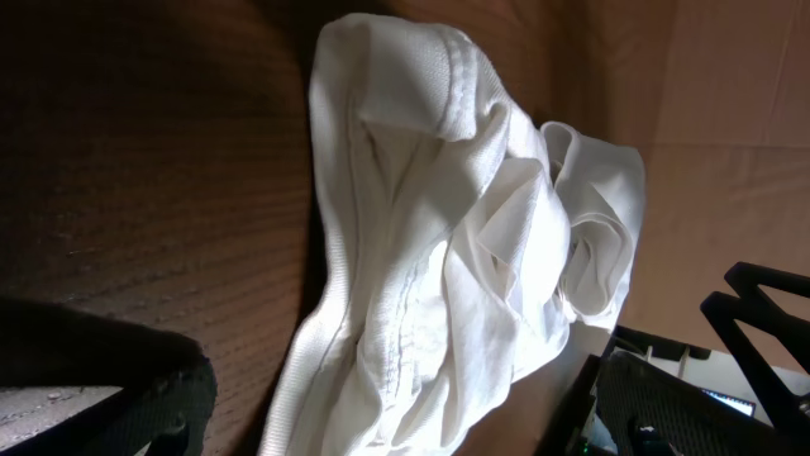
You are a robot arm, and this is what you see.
You're trying to reach the white cloth at (437, 322). Move left or right?
a) left
b) right
b
what's the forward distance to the white cloth at (437, 322) from the fingertips along the gripper's axis
a) 4.6 centimeters
b) 8.7 centimeters
c) 16.2 centimeters
a
